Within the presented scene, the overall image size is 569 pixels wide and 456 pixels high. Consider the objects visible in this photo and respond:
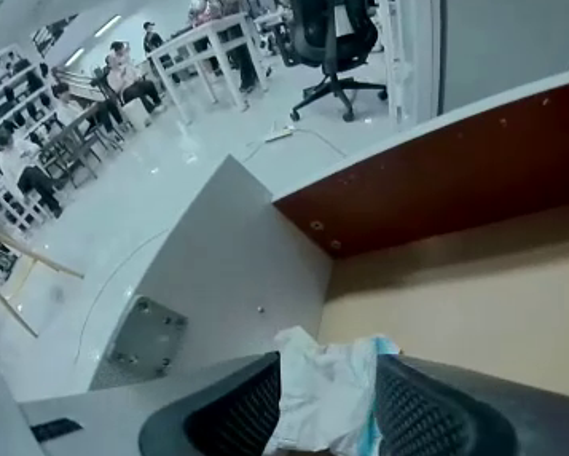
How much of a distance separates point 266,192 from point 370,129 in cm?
126.0

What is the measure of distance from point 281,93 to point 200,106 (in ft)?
4.040

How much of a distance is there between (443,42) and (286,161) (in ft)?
3.388

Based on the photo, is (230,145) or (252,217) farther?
(230,145)

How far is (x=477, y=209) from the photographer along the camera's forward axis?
148 mm

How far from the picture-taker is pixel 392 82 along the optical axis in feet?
2.853

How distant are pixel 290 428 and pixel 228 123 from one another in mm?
2237

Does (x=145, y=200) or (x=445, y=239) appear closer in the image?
(x=445, y=239)

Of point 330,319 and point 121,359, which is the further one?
point 330,319

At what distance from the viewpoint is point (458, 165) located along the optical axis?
0.129 m

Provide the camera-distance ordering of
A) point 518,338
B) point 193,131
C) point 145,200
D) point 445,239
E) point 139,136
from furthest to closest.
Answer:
1. point 139,136
2. point 193,131
3. point 145,200
4. point 445,239
5. point 518,338

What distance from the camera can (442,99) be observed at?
0.416 meters

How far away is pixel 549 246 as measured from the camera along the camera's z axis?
11.1 centimetres

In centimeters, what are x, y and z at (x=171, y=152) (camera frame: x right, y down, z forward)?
(-104.2, -68.6, 211.6)

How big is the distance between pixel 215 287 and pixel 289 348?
7.0 centimetres

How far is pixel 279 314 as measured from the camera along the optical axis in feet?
0.643

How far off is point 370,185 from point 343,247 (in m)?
0.090

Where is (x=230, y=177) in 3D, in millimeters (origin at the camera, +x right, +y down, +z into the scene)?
(-46, -42, 204)

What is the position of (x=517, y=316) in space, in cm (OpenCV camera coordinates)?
(15.2, 5.9, 10.9)

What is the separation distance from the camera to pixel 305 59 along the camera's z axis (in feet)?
4.026

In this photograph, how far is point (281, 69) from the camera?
285.0 centimetres

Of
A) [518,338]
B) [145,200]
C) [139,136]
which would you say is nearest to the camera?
[518,338]

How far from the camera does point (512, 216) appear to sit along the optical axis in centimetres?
13.8
